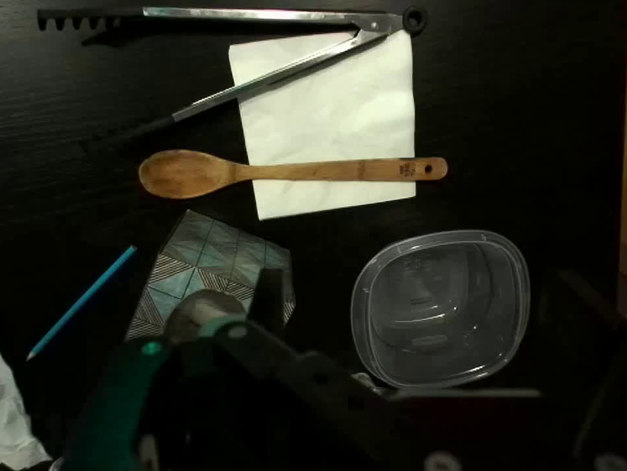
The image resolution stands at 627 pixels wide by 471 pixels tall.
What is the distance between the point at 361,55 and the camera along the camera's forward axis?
0.45 m

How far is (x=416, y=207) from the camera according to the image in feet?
1.66

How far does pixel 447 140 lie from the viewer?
0.49 meters

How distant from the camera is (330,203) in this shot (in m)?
0.49

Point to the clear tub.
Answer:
[441, 314]

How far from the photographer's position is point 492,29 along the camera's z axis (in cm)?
46.0

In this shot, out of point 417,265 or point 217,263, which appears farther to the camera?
point 417,265

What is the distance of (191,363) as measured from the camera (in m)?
0.11

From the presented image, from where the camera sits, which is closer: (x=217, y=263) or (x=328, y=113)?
(x=217, y=263)

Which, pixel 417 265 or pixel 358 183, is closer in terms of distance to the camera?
pixel 358 183

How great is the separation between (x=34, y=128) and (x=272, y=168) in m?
0.22

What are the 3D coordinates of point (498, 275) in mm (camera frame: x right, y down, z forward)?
(198, 43, 512)

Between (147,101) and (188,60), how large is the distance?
0.05 meters

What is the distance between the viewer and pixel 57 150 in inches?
17.94

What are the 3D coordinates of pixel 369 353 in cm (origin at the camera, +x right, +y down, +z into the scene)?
(5.3, 11.2, 45.2)

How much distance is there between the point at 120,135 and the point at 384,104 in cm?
25.4

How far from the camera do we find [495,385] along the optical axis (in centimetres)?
58.5

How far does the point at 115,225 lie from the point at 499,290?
0.41 meters
